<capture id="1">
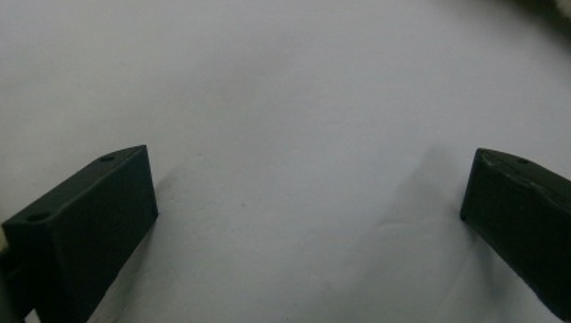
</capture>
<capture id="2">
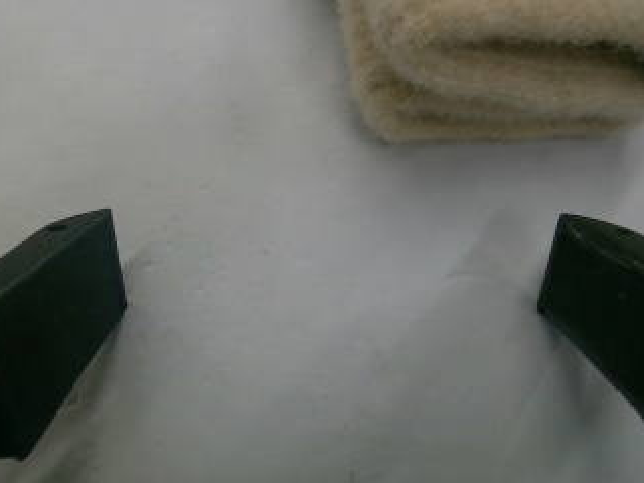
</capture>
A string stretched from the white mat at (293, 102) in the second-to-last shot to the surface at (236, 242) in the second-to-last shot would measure 0.053 m.
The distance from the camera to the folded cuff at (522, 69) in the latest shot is 0.089 m.
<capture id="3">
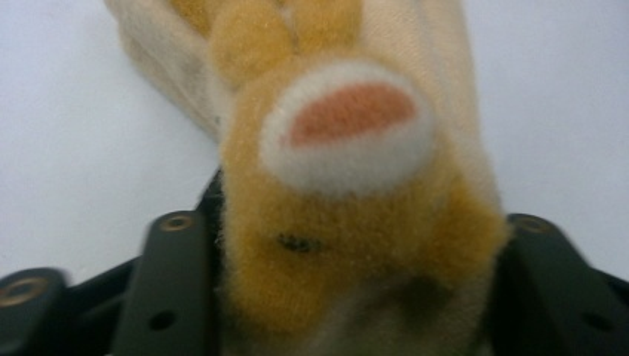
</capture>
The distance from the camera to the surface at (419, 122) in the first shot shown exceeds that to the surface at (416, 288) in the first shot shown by 0.023 m.
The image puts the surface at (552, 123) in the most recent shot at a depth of 0.118 m.
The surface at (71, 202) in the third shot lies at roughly 0.110 m from the camera.
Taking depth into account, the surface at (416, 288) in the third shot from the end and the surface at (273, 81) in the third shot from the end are 0.083 m apart.
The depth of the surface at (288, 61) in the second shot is 0.126 m.
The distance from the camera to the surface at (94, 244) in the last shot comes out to 0.107 m.
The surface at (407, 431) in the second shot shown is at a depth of 0.088 m.
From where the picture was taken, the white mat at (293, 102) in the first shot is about 0.114 m away.
